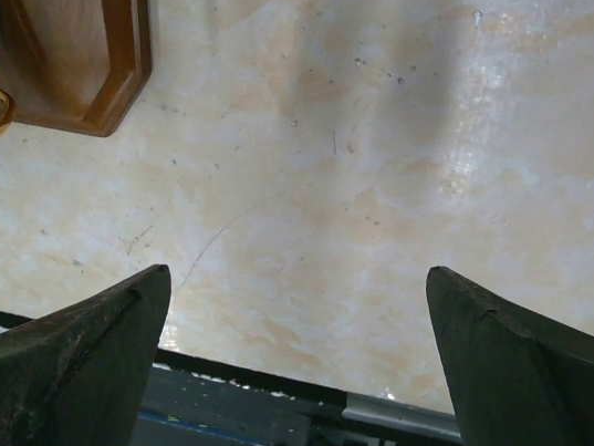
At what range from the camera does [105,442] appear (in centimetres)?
10.4

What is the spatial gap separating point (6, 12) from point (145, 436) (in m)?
0.330

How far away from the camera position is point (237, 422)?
1.131 ft

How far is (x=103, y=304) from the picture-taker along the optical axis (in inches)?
4.18

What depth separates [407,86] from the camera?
0.194 meters

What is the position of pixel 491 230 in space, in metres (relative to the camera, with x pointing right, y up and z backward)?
(0.101, -0.004, -0.221)

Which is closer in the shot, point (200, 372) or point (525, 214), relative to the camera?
point (525, 214)

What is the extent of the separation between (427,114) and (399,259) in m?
0.083

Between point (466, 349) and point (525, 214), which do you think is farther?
point (525, 214)

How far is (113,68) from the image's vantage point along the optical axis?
20.4 cm

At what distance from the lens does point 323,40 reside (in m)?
0.192

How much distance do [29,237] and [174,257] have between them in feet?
0.342

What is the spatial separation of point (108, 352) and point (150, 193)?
0.529 ft

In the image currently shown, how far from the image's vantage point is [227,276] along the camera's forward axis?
27.4 cm

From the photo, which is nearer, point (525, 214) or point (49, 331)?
point (49, 331)

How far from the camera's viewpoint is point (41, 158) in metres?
0.257

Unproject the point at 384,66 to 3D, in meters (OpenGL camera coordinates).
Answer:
(0.039, 0.070, -0.192)

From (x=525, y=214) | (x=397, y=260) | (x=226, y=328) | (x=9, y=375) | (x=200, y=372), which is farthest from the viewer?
(x=200, y=372)

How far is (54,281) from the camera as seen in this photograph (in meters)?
0.310

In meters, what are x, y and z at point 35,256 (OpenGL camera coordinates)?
(-0.179, -0.023, -0.301)

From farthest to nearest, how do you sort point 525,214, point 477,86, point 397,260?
point 397,260
point 525,214
point 477,86

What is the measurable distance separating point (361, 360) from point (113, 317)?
0.212 metres

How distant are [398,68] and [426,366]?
18.9cm
